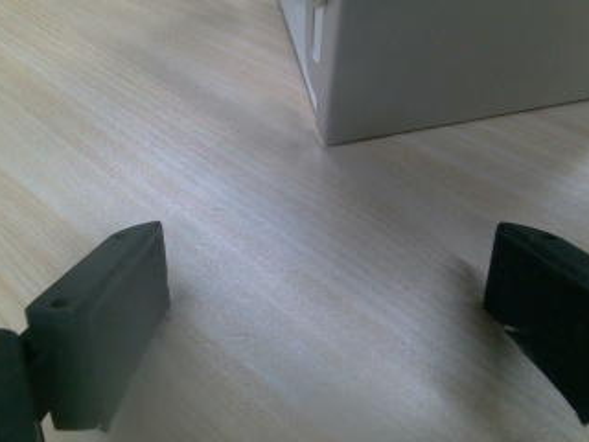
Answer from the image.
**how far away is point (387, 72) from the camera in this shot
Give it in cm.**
roughly 10.8cm

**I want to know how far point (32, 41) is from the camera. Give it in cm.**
roughly 15.1cm

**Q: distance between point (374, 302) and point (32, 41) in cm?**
roughly 15.8cm

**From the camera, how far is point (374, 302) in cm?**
roughly 10.3cm

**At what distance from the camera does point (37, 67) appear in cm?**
roughly 14.4cm

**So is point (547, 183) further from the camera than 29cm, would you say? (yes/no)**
no

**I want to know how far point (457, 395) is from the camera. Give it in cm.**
roughly 9.3cm

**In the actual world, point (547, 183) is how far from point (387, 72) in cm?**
roughly 6.0cm

